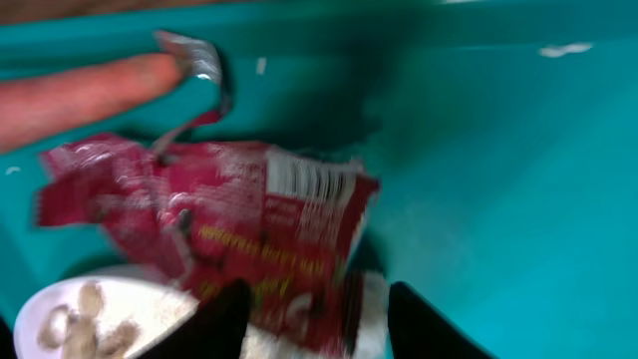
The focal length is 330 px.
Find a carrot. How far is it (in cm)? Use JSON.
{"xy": [56, 103], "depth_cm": 11.2}
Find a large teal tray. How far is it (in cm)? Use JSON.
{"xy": [413, 85], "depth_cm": 10.4}
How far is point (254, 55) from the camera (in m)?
0.109
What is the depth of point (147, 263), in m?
0.126
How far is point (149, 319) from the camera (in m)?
0.174
